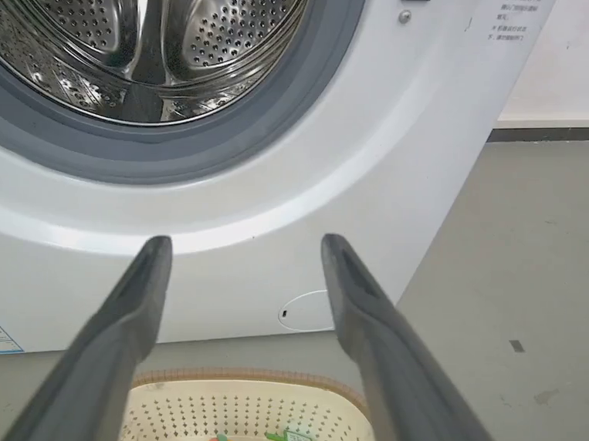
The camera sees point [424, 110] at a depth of 0.317m.
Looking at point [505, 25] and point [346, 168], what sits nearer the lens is point [505, 25].
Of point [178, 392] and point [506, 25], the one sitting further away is point [178, 392].
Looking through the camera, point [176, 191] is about 0.356m away.
